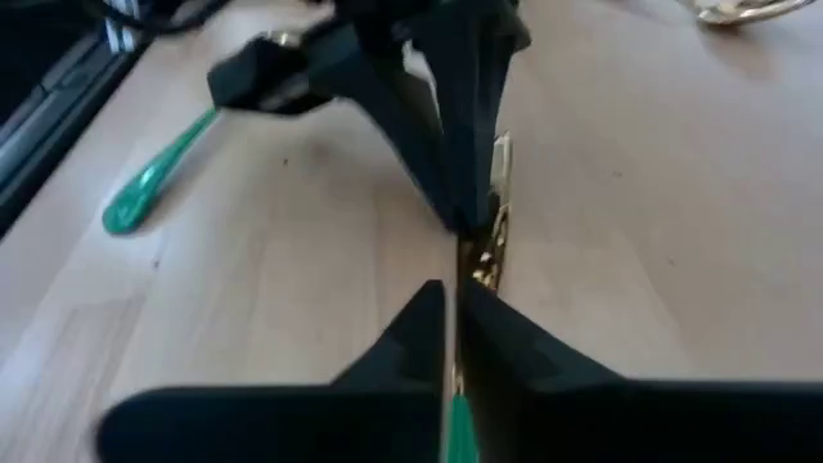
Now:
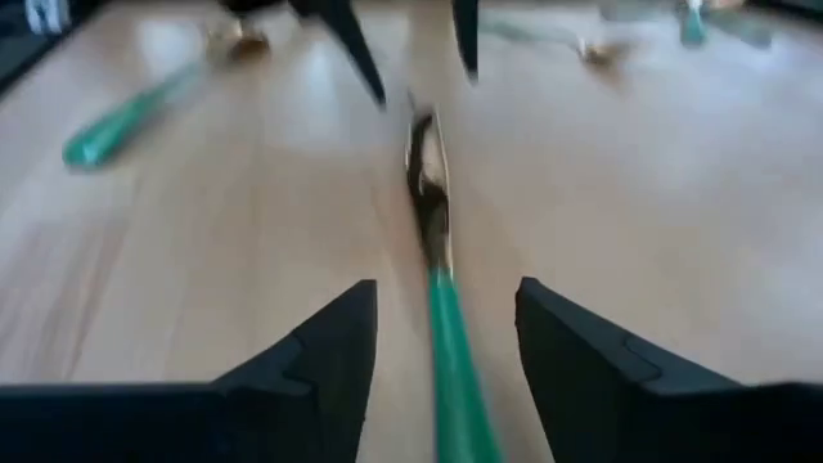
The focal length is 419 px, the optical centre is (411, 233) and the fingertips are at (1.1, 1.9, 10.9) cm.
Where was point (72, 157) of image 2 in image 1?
[109, 223]
